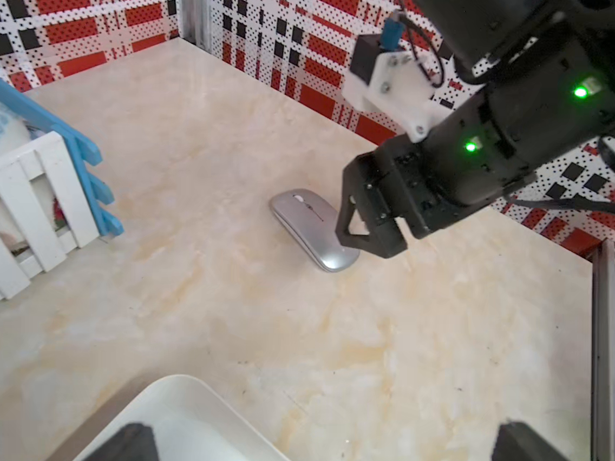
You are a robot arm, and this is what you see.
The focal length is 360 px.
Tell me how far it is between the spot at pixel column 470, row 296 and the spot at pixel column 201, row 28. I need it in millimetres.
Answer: 622mm
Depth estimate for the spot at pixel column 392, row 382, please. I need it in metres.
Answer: 0.311m
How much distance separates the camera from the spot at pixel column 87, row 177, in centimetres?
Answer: 29.6cm
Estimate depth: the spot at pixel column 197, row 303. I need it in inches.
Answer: 12.8in
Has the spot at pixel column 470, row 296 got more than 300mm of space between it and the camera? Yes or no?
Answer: yes
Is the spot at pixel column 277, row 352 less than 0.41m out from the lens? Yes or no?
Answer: yes
